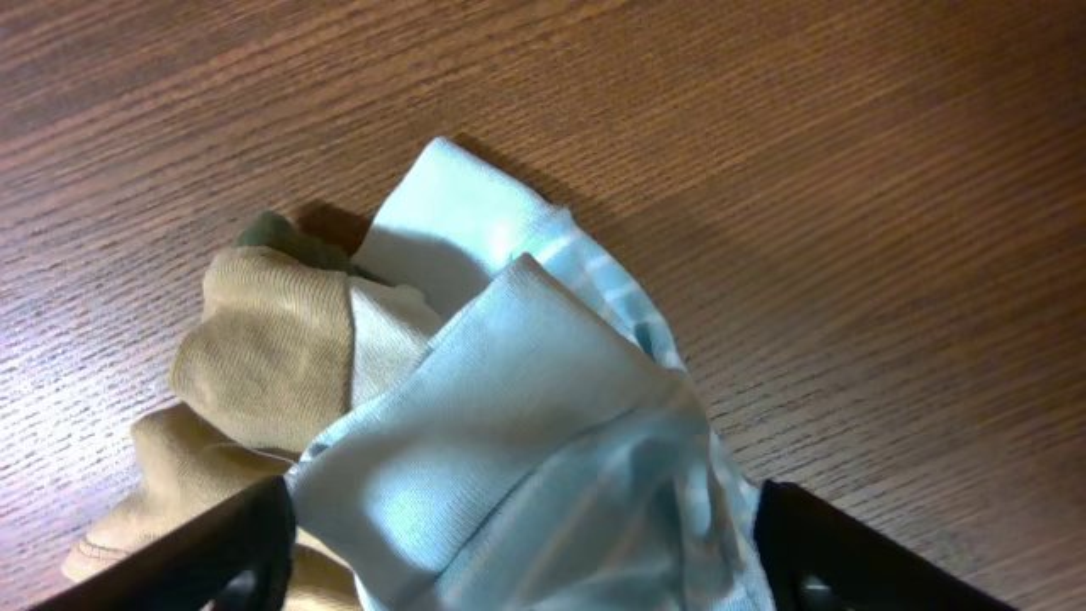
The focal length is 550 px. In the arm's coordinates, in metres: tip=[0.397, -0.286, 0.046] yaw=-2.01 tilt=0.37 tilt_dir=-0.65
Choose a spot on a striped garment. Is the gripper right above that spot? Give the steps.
Striped garment: pixel (526, 484)
Spot straight below the gripper: (534, 494)
Offset right in the picture ≈ -0.002 m
Offset up in the picture ≈ 0.001 m
Picture right, in the arm's axes = (cos(yaw), sin(yaw)) = (cos(-2.01), sin(-2.01)) = (-0.425, -0.905)
Picture up, in the arm's axes = (-sin(yaw), cos(yaw)) = (0.905, -0.425)
Move = offset right * picture right + offset up * picture up = -0.002 * (-0.425, -0.905) + 0.001 * (0.905, -0.425) = (0.002, 0.001) m
Goal = tip + move = (0.397, -0.286) + (0.002, 0.001) = (0.399, -0.285) m
Length of the move = sqrt(0.002^2 + 0.001^2) = 0.002 m
Lined up (within 0.02 m)? 0.002 < 0.02, so yes
